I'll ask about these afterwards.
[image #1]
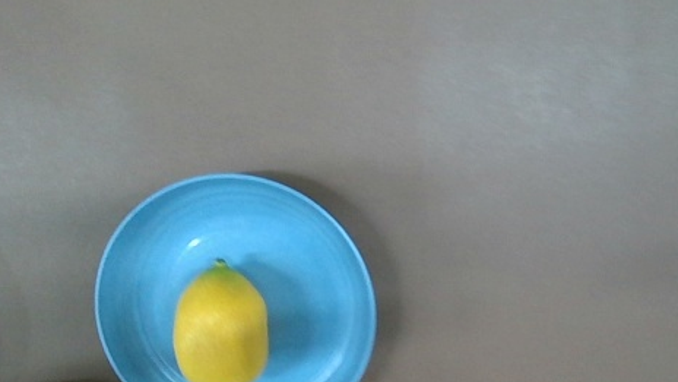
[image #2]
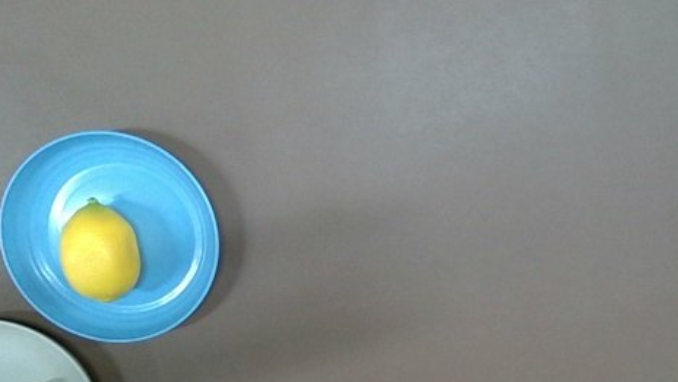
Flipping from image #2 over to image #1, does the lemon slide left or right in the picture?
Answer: right
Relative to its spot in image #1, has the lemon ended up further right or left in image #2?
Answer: left
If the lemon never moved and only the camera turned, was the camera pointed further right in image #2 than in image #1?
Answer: yes
